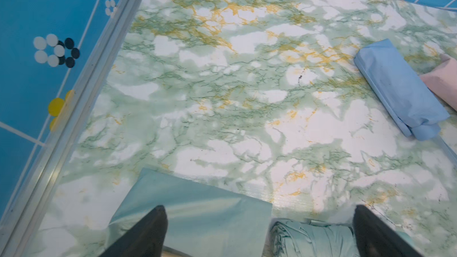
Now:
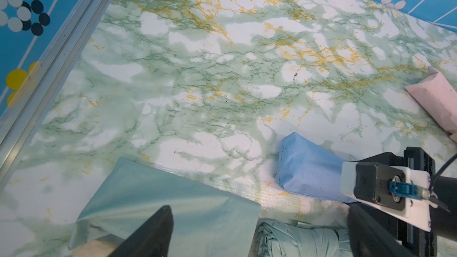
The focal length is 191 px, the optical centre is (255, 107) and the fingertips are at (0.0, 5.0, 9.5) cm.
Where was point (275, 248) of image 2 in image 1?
[288, 245]
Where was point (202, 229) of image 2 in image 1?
[218, 229]
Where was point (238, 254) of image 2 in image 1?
[253, 251]
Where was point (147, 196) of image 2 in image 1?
[166, 201]
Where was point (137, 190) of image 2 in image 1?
[159, 195]
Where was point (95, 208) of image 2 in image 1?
[123, 213]
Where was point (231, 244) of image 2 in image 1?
[245, 242]
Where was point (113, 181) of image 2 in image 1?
[138, 190]
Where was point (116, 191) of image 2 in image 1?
[140, 198]
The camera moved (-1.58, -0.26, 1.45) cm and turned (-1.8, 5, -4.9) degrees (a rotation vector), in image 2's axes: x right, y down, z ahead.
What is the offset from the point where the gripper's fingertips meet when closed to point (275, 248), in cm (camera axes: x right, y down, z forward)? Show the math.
Same point in image 1: (288, 245)
Lens distortion: small, but non-square pixels can throw off triangulation
Depth: about 21.4 cm
Right of the camera: about 2.2 cm
Down from the camera: about 14.8 cm
From the fingertips = (right, down, depth) - fingertips = (2.2, 14.8, 21.4) - (0.0, 5.0, 9.5) = (2.2, 9.8, 11.9) cm
If I closed now, would that point be between the fingertips? no
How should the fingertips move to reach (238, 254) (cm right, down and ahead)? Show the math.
Same point in image 1: (253, 251)
Lens distortion: small
With the camera's turn undone = (253, 251) rotated by (1.8, -5, 4.9) degrees = (225, 241)
Disparity in x = 225 - 238 = -13 px
Pixels from centre = 225 - 255 = -30 px
Depth = (focal length * move right - pixels from centre * move ahead) / disparity = (191 * (-1.58) - (-30) * 1.45) / (-13) = (-301.78 - (-43.5)) / (-13) = -258.28 / (-13) = 19.9 cm
Right of the camera: about -1.8 cm
Down from the camera: about 14.4 cm
From the fingertips = (right, down, depth) - fingertips = (-1.8, 14.4, 19.9) - (0.0, 5.0, 9.5) = (-1.8, 9.4, 10.4) cm
If I closed now, would that point be between the fingertips? no
